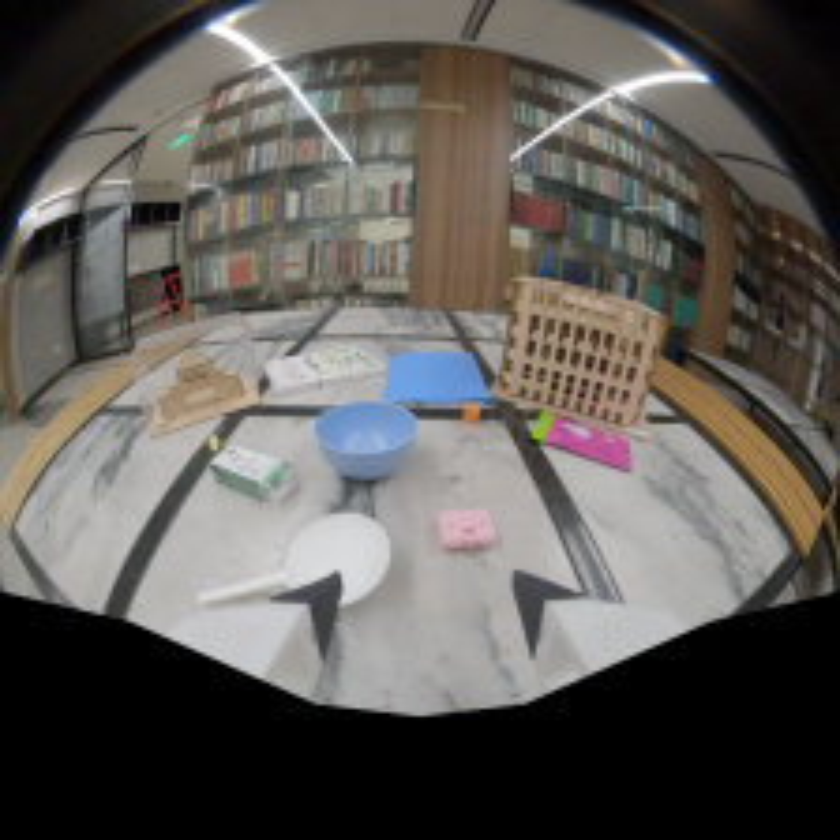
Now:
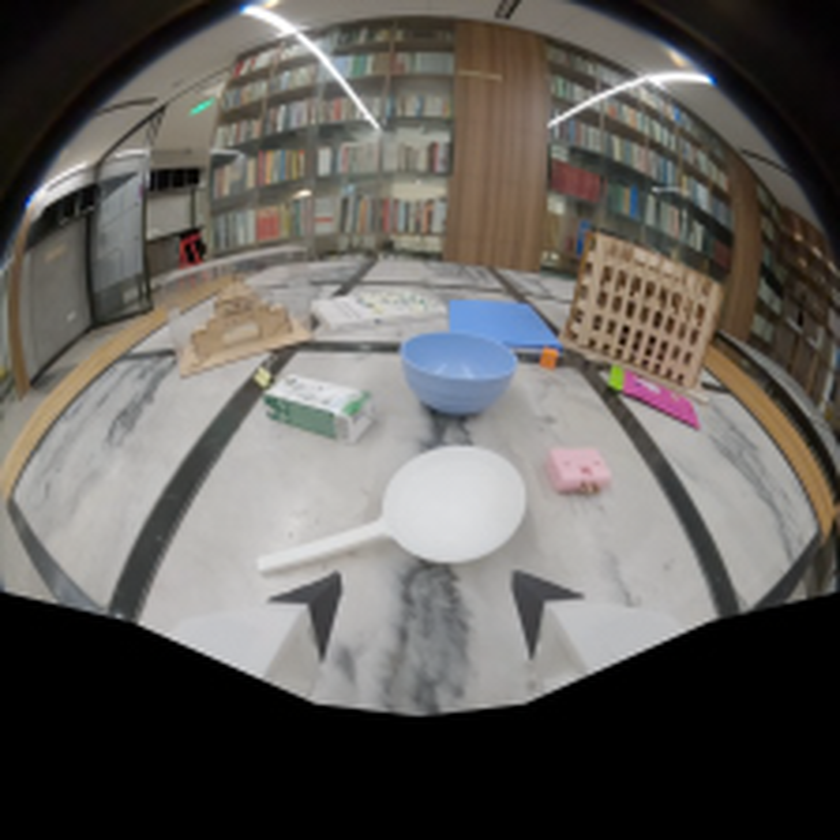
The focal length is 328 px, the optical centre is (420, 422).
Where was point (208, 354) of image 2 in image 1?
[173, 415]
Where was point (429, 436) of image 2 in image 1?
[338, 500]
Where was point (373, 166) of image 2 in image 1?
[338, 210]
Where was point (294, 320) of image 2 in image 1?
[246, 384]
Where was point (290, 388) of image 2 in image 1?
[230, 458]
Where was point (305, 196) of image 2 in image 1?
[276, 239]
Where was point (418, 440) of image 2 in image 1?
[328, 503]
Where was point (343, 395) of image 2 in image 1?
[267, 467]
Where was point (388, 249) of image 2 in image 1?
[355, 292]
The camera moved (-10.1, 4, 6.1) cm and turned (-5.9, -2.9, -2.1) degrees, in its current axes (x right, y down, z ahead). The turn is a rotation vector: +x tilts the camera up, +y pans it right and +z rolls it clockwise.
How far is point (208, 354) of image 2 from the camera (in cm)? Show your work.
In image 1: (173, 415)
Lens distortion: too large to triangulate
Depth by eye ≈ 51.7 cm
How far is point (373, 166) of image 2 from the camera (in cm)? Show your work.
In image 1: (338, 210)
Lens distortion: too large to triangulate
Depth by eye ≈ 168.8 cm
